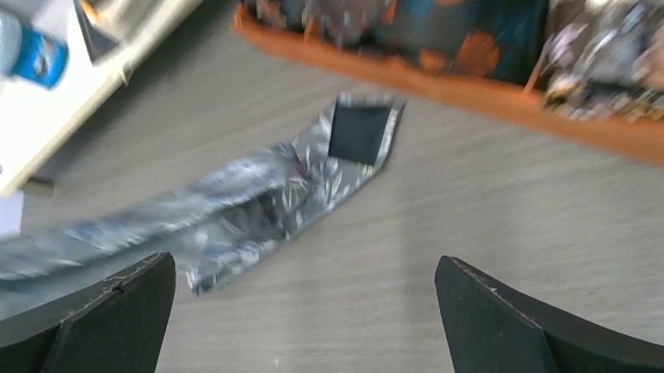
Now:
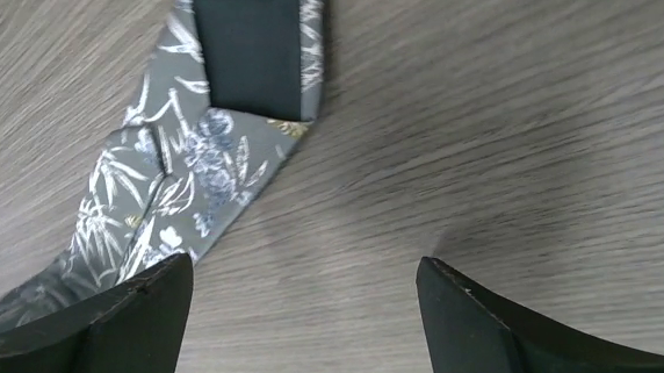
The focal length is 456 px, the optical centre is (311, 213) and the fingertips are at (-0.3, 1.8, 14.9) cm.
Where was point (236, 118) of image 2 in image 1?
[340, 161]
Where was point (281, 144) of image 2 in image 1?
[360, 178]
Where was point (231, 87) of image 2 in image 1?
[341, 148]
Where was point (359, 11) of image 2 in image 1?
[412, 132]
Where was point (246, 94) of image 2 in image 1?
[348, 152]
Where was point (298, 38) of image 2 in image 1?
[381, 134]
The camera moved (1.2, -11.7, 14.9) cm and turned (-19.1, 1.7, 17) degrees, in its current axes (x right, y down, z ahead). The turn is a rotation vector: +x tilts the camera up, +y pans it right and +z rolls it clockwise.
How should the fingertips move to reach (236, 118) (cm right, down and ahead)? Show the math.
In image 1: (340, 161)
Lens distortion: small
With the camera's turn undone = (340, 161) rotated by (19.1, -1.7, -17) degrees = (287, -8)
Disparity in y = -8 − 118 = -126 px
Pixels from centre = -8 − 213 = -221 px
Depth = (focal length × move down − pixels from centre × move ahead) / disparity = (456 × (-11.7) − (-221) × 14.9) / (-126) = (-5335.2 − (-3292.9)) / (-126) = -2042.3 / (-126) = 16.2 cm
Right of the camera = (x − centre x) × depth / focal length = (236 − 311) × 16.2 / 456 = -2.7 cm
Down from the camera = (y − centre y) × depth / focal length = (118 − 213) × 16.2 / 456 = -3.4 cm
Offset = (right, down, depth) − fingertips = (-2.7, -3.4, 16.2) − (-0.3, 1.8, 14.9) = (-2.4, -5.2, 1.3) cm
Between the fingers? no
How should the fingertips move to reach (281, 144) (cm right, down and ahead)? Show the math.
In image 1: (360, 178)
Lens distortion: small
With the camera's turn undone = (360, 178) rotated by (19.1, -1.7, -17) degrees = (313, 5)
Disparity in y = 5 − 144 = -139 px
Pixels from centre = 5 − 213 = -208 px
Depth = (focal length × move down − pixels from centre × move ahead) / disparity = (456 × (-11.7) − (-208) × 14.9) / (-139) = (-5335.2 − (-3099.2)) / (-139) = -2236 / (-139) = 16.1 cm
Right of the camera = (x − centre x) × depth / focal length = (281 − 311) × 16.1 / 456 = -1.1 cm
Down from the camera = (y − centre y) × depth / focal length = (144 − 213) × 16.1 / 456 = -2.4 cm
Offset = (right, down, depth) − fingertips = (-1.1, -2.4, 16.1) − (-0.3, 1.8, 14.9) = (-0.8, -4.2, 1.2) cm
Between the fingers? no
